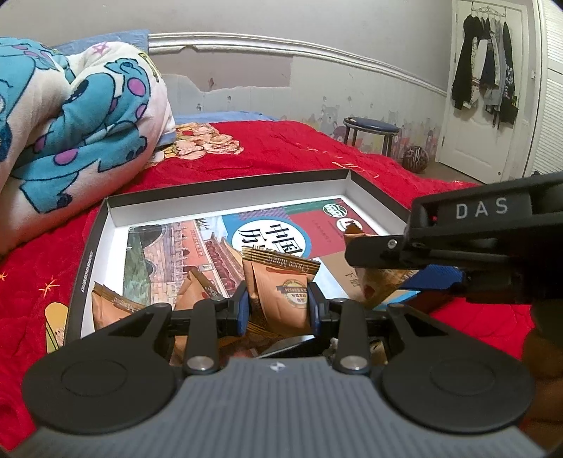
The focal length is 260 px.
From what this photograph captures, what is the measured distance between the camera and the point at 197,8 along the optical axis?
0.811 metres

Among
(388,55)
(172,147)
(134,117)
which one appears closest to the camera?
(134,117)

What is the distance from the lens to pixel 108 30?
2.186 ft

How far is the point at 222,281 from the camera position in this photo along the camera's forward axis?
0.693 feet

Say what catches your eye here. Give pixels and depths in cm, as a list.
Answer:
- textbook (282, 229): 27.7 cm
- orange snack packet (282, 292): 12.7 cm
- shallow black box (225, 189): 29.9 cm
- blue stool (371, 130): 115.7 cm
- ball (415, 159): 197.3 cm
- white door (478, 135): 197.2 cm

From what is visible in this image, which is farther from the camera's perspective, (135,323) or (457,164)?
(457,164)

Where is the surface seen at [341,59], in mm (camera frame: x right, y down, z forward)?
(378, -981, 1316)

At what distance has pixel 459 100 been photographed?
1983 mm

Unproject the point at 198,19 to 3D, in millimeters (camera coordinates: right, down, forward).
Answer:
(-343, -889, 844)

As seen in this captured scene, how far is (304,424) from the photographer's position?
40 millimetres

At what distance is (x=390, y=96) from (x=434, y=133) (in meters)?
0.987

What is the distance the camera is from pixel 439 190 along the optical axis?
42.1 centimetres

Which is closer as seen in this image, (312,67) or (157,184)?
(157,184)

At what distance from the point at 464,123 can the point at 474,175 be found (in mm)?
556

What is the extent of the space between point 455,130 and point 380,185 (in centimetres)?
265.6

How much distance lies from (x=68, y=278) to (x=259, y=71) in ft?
4.044

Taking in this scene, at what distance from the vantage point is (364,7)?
118.9cm

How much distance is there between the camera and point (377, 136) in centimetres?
177.5
